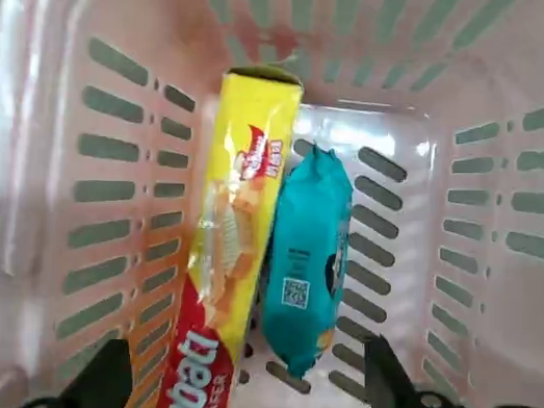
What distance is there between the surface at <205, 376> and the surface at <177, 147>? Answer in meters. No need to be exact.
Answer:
roughly 0.12 m
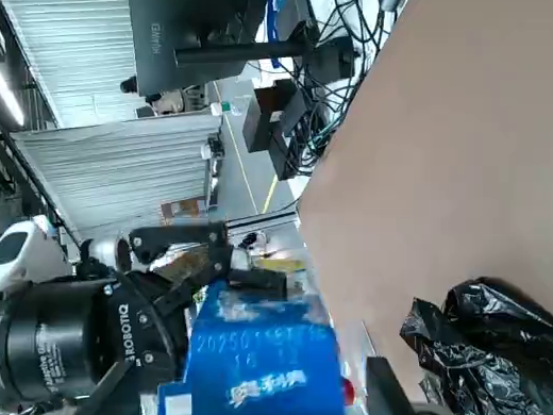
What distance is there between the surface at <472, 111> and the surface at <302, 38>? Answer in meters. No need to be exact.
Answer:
roughly 0.57 m
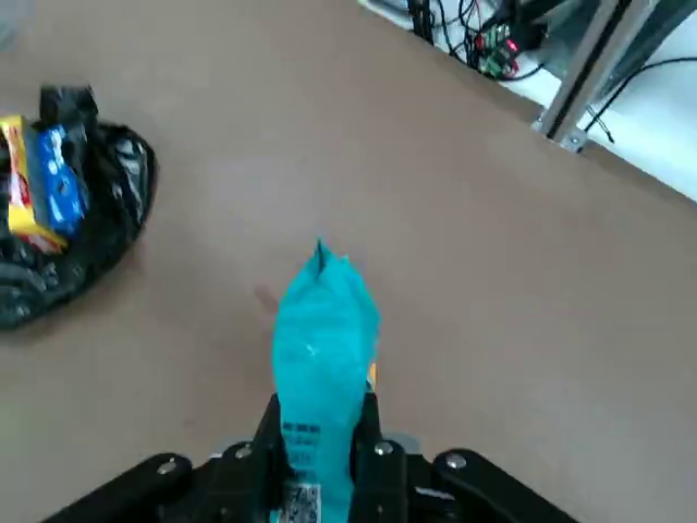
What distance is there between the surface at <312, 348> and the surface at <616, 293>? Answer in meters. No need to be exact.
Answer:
roughly 0.56 m
